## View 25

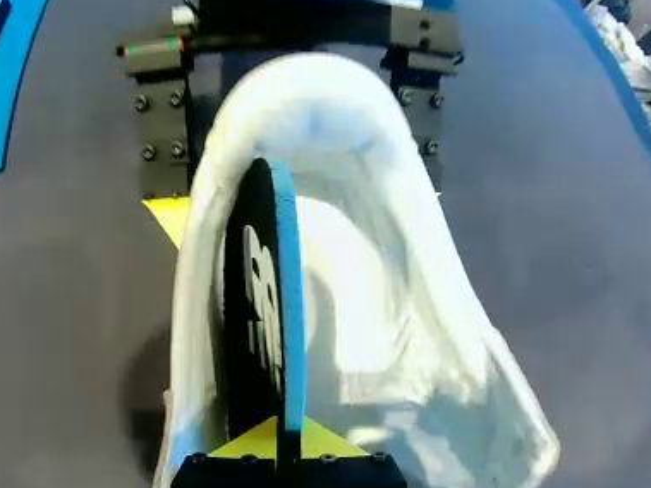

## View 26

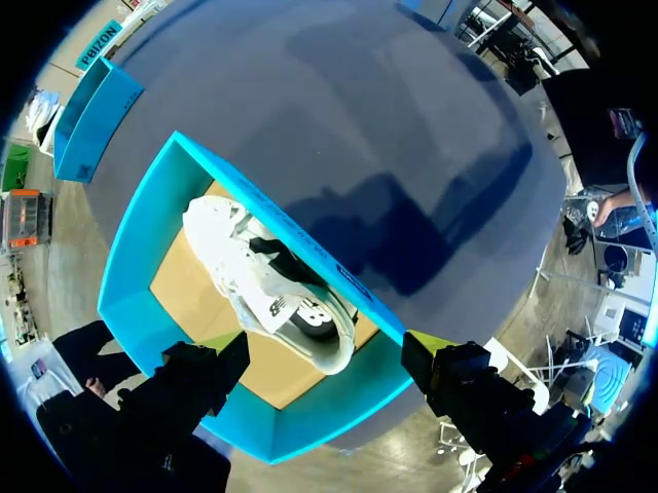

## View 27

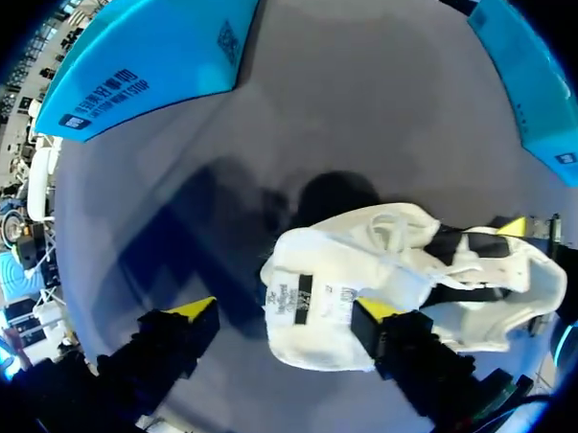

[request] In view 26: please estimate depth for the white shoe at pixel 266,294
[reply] 21.2 cm
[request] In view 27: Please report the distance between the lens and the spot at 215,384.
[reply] 19.6 cm
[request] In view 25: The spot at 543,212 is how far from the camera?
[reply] 22.2 cm
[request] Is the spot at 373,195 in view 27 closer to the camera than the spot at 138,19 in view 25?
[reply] yes
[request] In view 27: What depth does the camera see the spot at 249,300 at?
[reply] 18.3 cm
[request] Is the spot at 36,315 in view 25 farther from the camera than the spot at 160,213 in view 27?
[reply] no
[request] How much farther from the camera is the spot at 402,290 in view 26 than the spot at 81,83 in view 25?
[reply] 13.6 cm
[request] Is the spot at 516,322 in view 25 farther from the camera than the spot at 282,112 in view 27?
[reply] yes
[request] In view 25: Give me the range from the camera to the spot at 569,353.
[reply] 20.2 cm
